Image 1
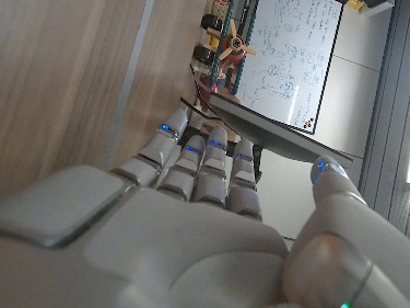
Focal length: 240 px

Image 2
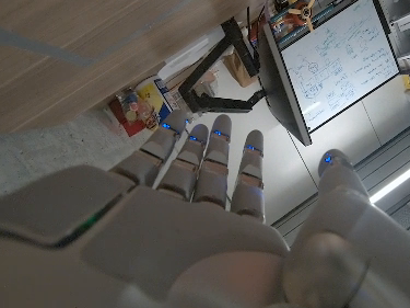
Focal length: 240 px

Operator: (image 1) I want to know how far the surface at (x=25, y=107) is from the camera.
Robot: 0.16 m
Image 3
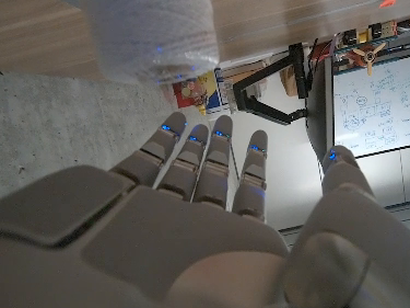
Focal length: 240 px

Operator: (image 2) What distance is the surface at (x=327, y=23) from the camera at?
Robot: 1.94 m
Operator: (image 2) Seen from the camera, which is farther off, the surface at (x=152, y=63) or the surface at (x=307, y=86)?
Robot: The surface at (x=307, y=86)
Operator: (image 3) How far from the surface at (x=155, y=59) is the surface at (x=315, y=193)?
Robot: 2.70 m
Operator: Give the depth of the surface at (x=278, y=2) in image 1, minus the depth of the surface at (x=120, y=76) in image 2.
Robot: 1.34 m
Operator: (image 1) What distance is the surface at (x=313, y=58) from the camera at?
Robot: 1.96 m
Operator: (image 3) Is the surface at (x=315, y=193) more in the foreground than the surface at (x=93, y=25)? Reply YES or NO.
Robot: NO
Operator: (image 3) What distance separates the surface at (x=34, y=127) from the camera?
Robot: 0.48 m
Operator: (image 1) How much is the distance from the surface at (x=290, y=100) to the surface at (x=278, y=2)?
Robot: 0.78 m
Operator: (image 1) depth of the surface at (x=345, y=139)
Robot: 2.19 m
